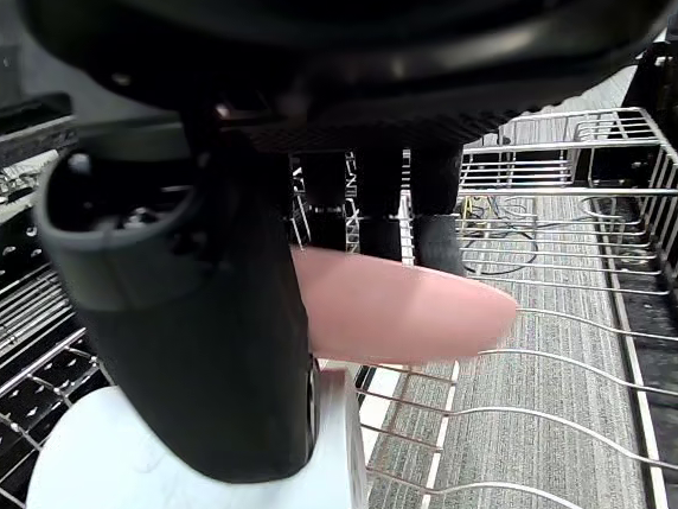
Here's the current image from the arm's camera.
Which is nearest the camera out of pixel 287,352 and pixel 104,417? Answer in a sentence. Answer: The nearer one is pixel 287,352.
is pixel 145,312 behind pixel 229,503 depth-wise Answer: No.
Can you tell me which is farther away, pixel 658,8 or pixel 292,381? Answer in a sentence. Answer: The more distant is pixel 292,381.
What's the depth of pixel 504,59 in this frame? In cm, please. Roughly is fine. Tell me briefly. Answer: Estimated at 5 cm.
